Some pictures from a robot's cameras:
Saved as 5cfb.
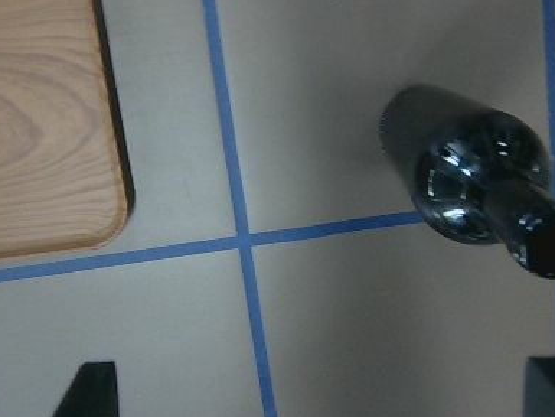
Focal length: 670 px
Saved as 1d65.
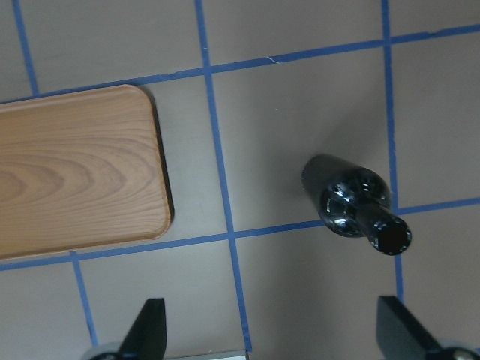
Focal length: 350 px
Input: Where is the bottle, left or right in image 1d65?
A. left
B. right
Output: B.
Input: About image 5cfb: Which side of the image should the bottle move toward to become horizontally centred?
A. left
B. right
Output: A.
